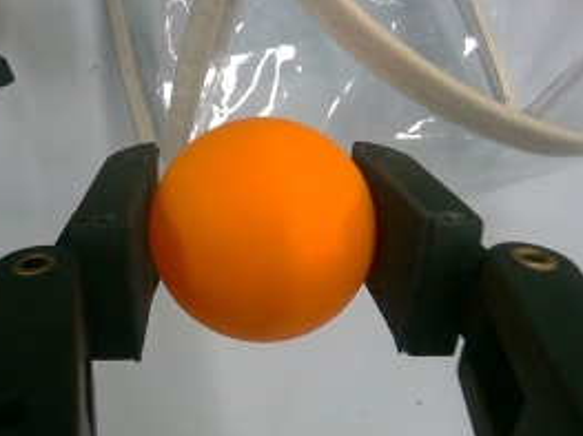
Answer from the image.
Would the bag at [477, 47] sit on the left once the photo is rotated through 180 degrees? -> Yes
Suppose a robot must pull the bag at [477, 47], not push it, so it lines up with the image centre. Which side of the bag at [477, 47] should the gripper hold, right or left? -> Left
